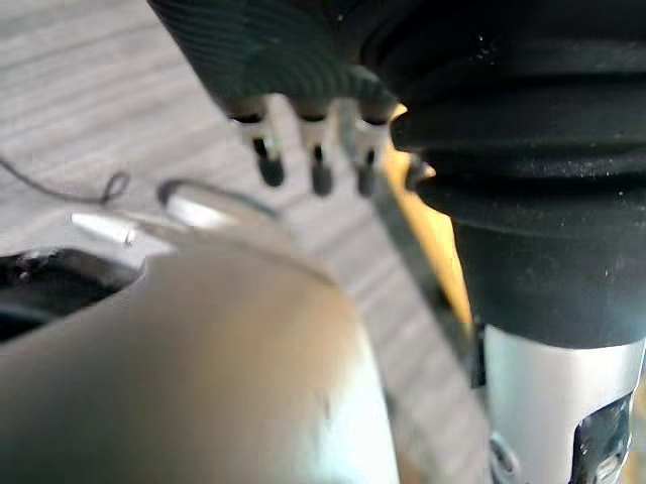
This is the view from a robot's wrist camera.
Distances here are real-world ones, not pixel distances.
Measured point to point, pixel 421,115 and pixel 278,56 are 4.8 centimeters apart.
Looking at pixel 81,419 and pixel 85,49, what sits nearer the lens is pixel 81,419.
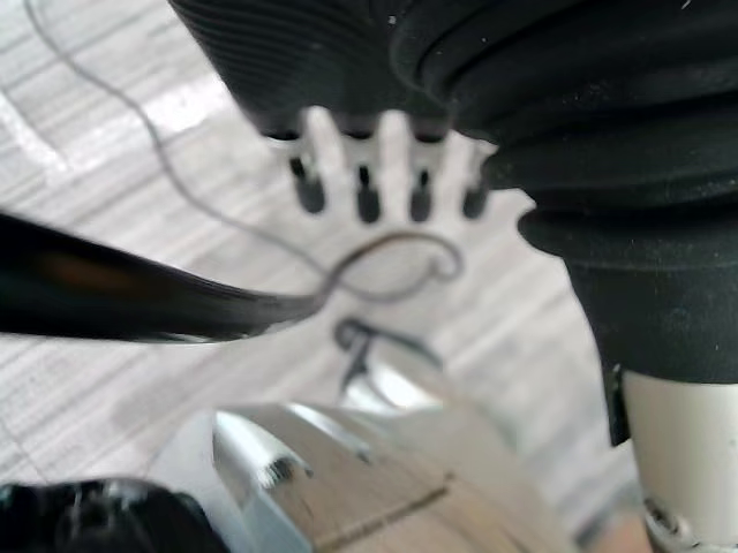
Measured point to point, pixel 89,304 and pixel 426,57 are 8.8 centimeters apart.
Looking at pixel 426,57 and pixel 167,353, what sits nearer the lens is pixel 426,57.
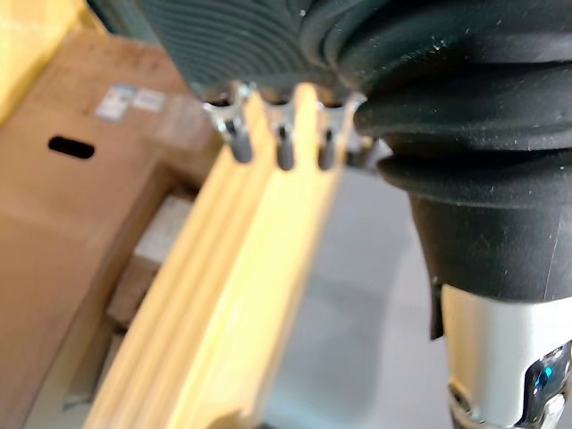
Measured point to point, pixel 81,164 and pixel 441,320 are 49.3 centimeters apart.
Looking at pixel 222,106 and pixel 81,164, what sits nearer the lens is pixel 222,106.
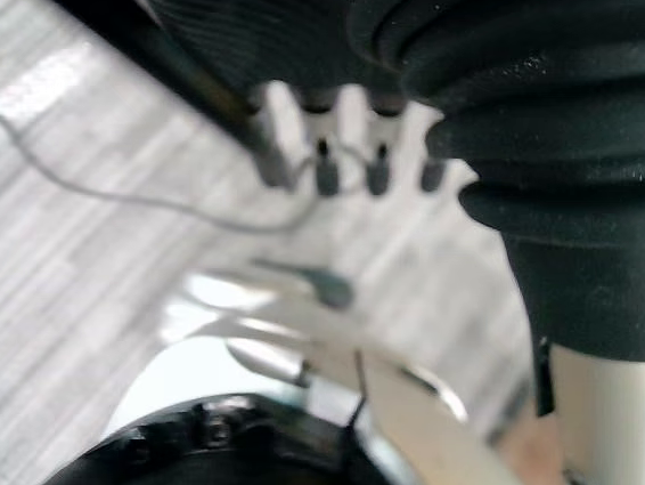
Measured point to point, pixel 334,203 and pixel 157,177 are 27.1 centimeters apart.
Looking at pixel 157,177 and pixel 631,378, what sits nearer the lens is pixel 631,378.
